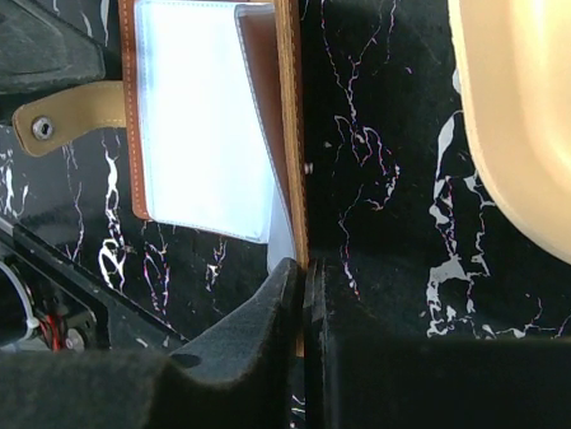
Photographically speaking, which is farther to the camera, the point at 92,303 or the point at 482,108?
the point at 92,303

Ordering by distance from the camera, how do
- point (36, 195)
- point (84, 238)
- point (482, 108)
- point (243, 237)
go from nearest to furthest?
point (482, 108) < point (243, 237) < point (84, 238) < point (36, 195)

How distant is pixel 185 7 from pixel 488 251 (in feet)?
0.486

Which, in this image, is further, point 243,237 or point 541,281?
point 243,237

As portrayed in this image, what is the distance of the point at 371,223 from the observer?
0.190m

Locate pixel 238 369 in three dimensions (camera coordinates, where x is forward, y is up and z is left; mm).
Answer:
(72, -22, 7)

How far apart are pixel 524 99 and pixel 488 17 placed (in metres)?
0.028

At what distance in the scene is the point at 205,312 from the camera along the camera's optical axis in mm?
274

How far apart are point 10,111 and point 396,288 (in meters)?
0.193

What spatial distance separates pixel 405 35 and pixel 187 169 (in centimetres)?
10.7

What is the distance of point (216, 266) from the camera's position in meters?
0.257

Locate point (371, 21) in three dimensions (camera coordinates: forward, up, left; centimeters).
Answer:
(16.9, 6.6, -3.0)

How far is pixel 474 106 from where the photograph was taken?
0.111 m

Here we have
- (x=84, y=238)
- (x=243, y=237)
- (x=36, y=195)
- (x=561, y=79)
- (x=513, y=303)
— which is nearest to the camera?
(x=561, y=79)

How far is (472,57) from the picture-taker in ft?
0.363

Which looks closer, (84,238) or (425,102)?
(425,102)

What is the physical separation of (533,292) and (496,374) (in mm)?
142

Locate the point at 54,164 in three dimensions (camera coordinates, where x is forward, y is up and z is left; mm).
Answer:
(338, 32, 149)

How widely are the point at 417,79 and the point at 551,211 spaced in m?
0.068

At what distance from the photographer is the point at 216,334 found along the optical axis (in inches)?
3.59

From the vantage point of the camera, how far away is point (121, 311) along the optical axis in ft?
1.100

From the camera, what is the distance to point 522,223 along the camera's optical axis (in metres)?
0.109

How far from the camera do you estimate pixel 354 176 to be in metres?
0.190
